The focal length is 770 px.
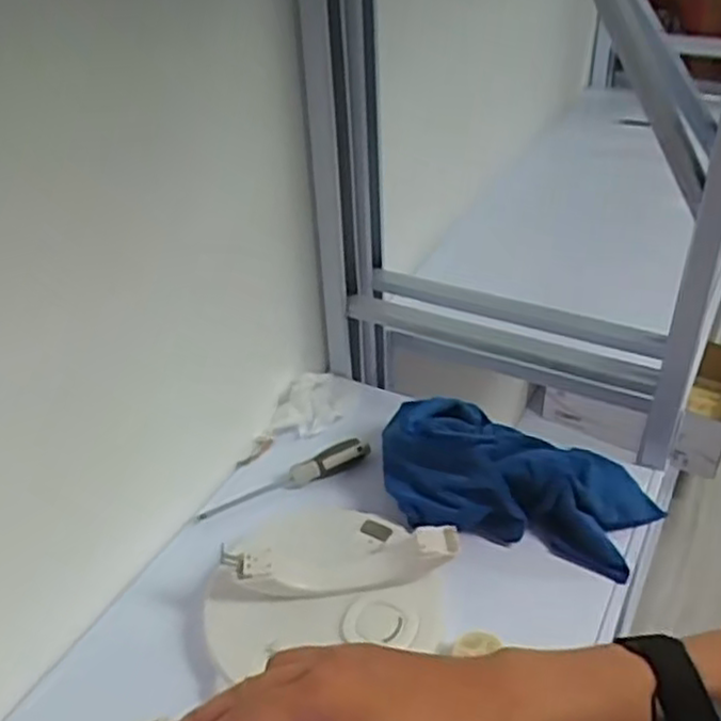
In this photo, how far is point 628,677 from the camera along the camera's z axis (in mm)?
379

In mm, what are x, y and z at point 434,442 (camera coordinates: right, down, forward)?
(70, 77, 729)

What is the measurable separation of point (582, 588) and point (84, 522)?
0.578m

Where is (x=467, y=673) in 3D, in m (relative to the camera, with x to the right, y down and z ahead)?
(0.053, 0.153, 0.379)

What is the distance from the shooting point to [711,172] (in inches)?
26.31

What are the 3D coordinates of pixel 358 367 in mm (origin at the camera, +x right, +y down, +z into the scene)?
(-2, 9, 1000)

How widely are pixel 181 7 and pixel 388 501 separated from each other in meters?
0.495

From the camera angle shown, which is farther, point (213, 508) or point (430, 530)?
point (213, 508)

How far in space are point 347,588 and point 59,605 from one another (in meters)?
0.434

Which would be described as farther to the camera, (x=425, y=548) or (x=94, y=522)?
(x=94, y=522)

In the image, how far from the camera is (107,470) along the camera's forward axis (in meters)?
0.929

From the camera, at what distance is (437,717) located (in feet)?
1.146

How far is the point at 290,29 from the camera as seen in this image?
2.418 ft

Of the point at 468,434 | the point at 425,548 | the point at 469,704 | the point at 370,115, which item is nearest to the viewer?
the point at 469,704

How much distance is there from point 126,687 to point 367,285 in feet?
1.725

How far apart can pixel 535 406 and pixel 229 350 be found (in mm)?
1517

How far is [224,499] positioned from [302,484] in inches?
3.25

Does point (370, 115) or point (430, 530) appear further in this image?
point (370, 115)

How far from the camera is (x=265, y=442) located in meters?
0.870

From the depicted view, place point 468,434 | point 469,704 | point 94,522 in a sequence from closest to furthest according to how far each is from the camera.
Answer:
point 469,704 → point 468,434 → point 94,522

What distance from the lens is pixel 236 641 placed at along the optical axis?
0.639 metres

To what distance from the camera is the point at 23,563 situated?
0.870m

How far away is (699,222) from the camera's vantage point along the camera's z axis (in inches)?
27.75
